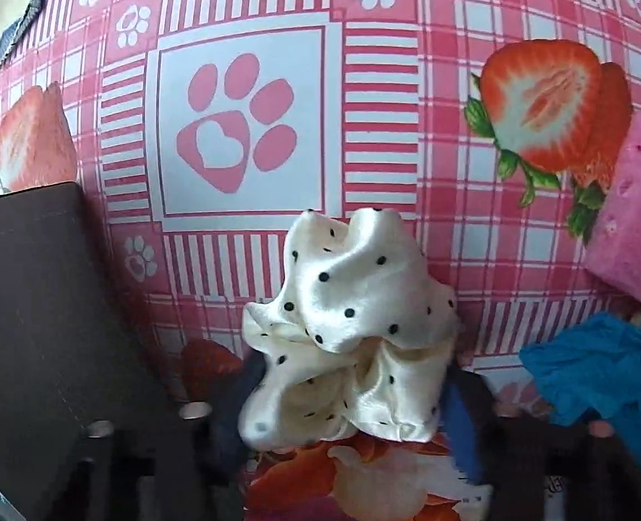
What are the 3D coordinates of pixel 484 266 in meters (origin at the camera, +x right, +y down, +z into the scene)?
(0.057, 0.002, 0.108)

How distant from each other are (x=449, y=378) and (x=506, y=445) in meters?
0.03

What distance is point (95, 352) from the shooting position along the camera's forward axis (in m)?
0.11

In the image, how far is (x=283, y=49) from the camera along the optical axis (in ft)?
0.31

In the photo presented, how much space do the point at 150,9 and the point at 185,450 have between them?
145mm

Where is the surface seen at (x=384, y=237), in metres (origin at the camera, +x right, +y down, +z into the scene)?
(0.015, -0.006, 0.078)

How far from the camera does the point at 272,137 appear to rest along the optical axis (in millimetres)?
104

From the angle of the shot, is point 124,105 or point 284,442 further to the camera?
point 124,105

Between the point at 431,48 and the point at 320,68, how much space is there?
36mm

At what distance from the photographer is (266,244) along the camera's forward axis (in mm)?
116

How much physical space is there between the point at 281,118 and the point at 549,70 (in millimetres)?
95

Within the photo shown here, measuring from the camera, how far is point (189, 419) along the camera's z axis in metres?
0.07

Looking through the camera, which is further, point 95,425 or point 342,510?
point 342,510

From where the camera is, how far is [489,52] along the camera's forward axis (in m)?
0.09

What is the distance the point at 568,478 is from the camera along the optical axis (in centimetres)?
5.2

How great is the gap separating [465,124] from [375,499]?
13.3cm

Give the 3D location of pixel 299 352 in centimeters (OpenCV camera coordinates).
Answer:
(-0.6, 2.4, 8.5)

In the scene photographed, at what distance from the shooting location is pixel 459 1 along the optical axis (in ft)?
0.27

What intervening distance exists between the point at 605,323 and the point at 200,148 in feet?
0.54

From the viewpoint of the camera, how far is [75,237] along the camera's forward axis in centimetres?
11.4
